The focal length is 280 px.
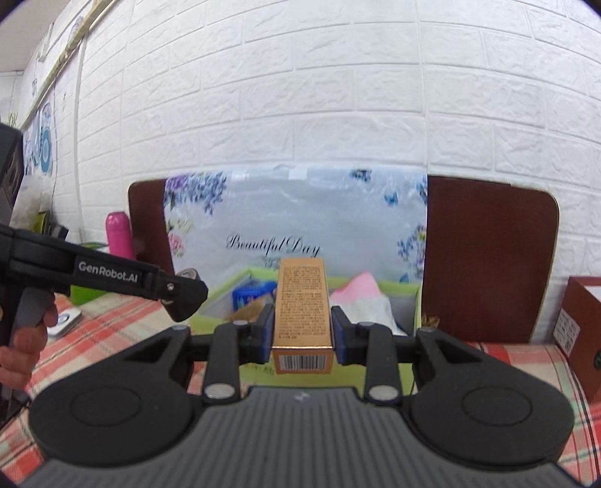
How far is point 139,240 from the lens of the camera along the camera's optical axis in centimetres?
60.4

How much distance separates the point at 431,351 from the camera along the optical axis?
7.1 cm

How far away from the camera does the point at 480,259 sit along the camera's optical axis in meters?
0.33

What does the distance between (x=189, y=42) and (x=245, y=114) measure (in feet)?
0.80

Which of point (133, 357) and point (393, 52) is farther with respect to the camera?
point (393, 52)

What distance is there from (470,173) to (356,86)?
0.21m

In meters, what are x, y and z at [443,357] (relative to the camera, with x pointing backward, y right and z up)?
(-0.067, 0.040, -0.032)

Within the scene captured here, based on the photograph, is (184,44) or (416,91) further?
(184,44)

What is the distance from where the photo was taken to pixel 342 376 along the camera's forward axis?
0.24 meters

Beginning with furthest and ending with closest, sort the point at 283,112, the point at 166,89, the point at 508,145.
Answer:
the point at 166,89 → the point at 283,112 → the point at 508,145

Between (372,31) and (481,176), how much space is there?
0.27 meters

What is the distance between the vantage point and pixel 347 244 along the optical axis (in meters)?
0.40

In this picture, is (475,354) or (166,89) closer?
(475,354)

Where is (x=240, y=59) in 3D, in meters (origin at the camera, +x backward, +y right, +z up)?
(-0.411, -0.106, 0.326)

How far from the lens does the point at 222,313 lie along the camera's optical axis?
39.5cm

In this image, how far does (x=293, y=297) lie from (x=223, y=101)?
0.44 metres

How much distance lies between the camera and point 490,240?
0.32m

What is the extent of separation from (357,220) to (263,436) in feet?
1.19

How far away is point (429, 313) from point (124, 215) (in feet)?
2.11

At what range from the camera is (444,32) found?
0.28 metres

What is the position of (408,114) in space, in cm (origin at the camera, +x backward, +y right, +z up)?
(-34.4, 15.1, 18.1)

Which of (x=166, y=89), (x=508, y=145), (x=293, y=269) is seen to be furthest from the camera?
(x=166, y=89)

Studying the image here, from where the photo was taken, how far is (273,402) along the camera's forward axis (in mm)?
53
